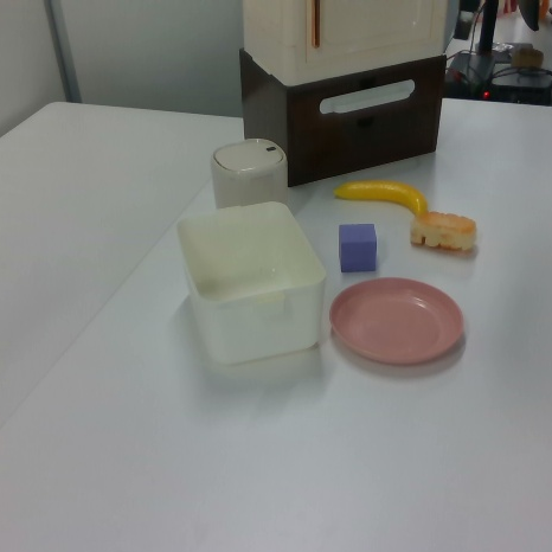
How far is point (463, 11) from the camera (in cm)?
97.4
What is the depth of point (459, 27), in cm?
98.6
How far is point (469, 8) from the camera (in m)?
0.962
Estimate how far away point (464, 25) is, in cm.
98.2
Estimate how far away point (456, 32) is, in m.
0.996
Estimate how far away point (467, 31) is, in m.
0.985
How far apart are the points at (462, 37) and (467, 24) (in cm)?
2.0
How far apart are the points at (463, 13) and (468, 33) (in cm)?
2.9
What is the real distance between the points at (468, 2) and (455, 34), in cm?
5.1
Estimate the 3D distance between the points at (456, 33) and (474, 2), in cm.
4.9
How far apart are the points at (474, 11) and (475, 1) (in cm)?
2.4
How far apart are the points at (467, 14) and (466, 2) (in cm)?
2.4
